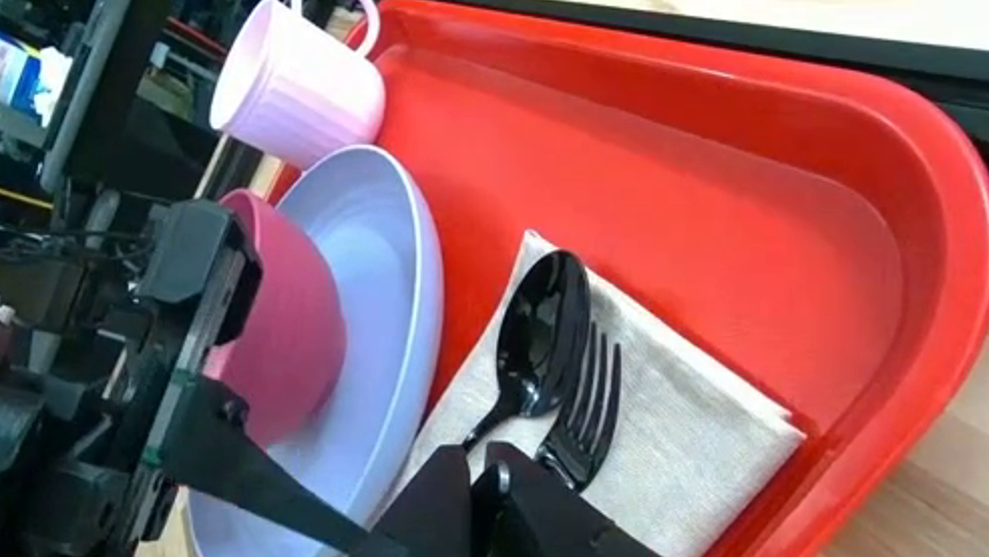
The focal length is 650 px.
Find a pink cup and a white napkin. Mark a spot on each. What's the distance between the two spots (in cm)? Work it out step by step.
Pink cup: at (300, 97), depth ≈ 38.8 cm
White napkin: at (706, 435), depth ≈ 18.5 cm
Offset in the image plane ≈ 23.2 cm
Depth offset = 38.8 - 18.5 = 20.3 cm
Distance = √(offset in the image plane² + depth offset²) = √(23.2² + 20.3²) = 30.8 cm
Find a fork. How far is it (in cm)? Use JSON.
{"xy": [577, 443], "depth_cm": 22.2}
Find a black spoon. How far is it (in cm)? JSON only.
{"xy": [549, 306], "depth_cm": 22.3}
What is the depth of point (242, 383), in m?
0.291
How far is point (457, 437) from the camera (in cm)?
26.8
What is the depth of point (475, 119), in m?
0.348
